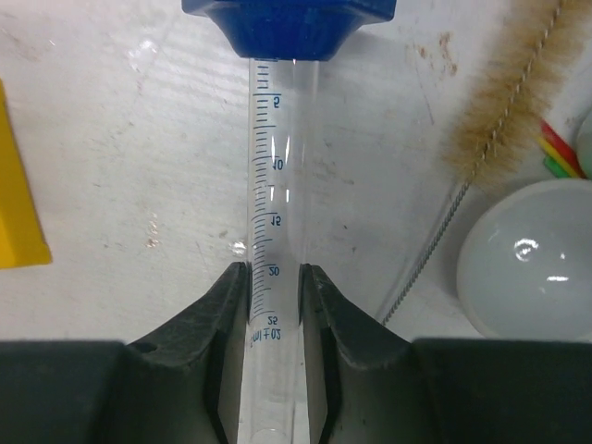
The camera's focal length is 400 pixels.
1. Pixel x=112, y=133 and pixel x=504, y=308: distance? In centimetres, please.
They're about 16.9 centimetres apart.
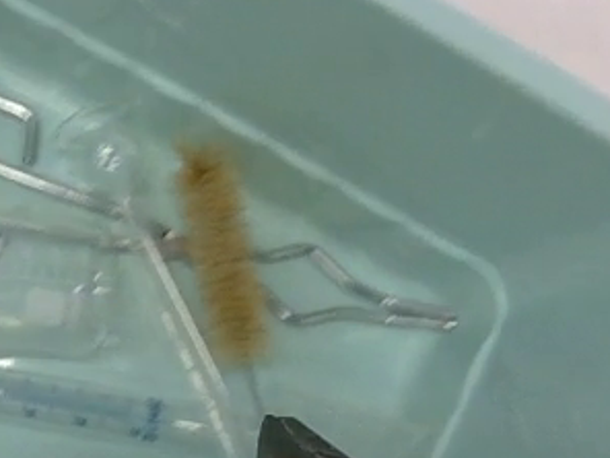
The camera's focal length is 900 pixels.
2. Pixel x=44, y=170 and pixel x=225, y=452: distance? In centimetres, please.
They're about 13.9 centimetres apart.
